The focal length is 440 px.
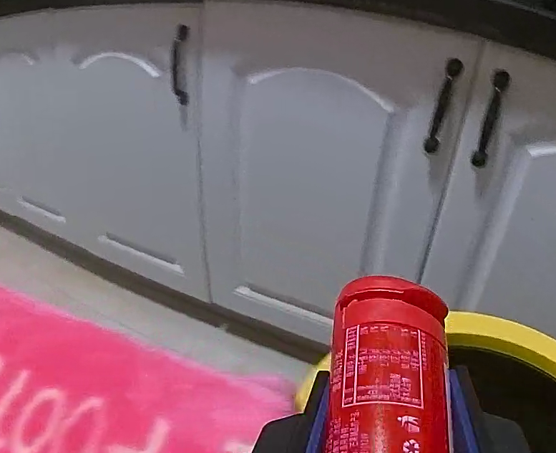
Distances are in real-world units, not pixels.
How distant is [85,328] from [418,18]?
0.46m

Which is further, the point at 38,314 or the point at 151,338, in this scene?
the point at 151,338

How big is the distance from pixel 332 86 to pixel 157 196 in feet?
1.39

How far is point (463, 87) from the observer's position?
1.569 ft

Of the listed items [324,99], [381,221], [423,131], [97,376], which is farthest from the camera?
[381,221]

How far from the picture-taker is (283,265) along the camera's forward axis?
2.511 feet

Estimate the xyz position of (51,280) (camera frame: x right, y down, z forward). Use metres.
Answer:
(-0.649, 0.127, 1.125)

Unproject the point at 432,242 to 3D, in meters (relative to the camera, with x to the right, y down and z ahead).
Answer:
(0.220, 0.021, 0.604)

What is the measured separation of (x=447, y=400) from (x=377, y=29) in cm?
49.7

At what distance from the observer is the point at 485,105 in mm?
473

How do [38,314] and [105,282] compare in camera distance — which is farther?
[105,282]

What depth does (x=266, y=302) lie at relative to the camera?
0.83 m

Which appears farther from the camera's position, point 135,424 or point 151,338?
point 151,338

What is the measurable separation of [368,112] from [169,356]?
0.42 metres

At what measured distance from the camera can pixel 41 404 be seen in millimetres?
206

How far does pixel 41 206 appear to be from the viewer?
42.95 inches

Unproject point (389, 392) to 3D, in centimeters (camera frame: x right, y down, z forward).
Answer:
(2.4, 3.7, 9.1)

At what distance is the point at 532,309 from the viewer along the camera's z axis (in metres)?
0.57

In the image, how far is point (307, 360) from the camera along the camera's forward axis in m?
0.92

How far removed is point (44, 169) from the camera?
3.255 ft

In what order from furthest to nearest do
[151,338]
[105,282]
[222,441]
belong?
1. [105,282]
2. [151,338]
3. [222,441]

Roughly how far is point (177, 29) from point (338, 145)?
31.2cm

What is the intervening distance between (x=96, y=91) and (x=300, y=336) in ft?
2.14
